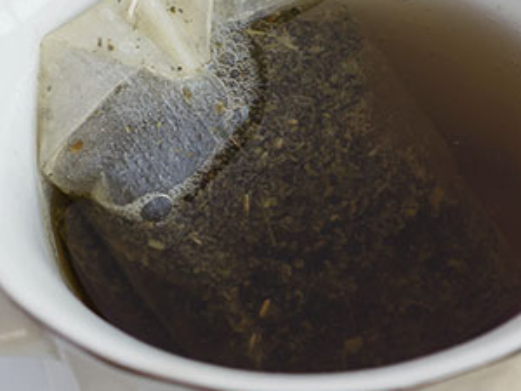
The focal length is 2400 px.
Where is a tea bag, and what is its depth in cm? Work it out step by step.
Location: (259, 176)
Endpoints: (58, 30), (478, 332)
Size in pixels = √((478 - 58)² + (332 - 30)²) = 517 px
Real size ≈ 5.9 cm
Distance = focal length · real size / size in pixels = 2400 · 5.9 / 517 = 27.4 cm
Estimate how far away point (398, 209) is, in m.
0.279
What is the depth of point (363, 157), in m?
0.283
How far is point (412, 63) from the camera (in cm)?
29.5
